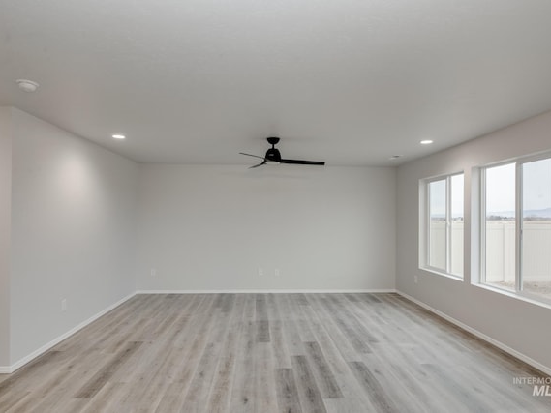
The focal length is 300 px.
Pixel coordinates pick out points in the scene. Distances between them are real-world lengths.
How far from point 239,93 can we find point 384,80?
1143mm

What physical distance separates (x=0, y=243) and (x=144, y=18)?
2670 mm

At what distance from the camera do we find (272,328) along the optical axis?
4078mm

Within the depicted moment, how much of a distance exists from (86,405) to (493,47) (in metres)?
3.79

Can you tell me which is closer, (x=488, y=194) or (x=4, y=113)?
(x=4, y=113)

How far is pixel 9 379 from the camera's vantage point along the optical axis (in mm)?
2748

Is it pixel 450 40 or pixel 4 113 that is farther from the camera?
pixel 4 113

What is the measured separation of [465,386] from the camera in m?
2.68

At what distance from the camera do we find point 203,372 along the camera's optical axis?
2896 mm

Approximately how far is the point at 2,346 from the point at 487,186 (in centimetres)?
567

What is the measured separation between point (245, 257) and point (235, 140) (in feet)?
8.91

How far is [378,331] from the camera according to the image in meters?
4.00

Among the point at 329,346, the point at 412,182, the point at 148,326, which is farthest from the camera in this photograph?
the point at 412,182

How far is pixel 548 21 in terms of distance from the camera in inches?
61.6

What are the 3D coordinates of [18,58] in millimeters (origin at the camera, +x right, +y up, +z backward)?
(-1668, 964, -1975)

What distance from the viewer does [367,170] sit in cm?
623

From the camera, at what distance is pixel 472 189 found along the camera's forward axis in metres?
4.04

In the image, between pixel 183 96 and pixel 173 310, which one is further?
pixel 173 310

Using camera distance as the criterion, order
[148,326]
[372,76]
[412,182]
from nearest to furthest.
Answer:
[372,76]
[148,326]
[412,182]

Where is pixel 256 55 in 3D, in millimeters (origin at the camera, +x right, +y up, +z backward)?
(-123, 956, -1923)

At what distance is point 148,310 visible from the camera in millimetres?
4821

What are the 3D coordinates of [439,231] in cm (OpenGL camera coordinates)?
(270, -42, -503)

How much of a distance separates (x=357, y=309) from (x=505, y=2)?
14.4 feet
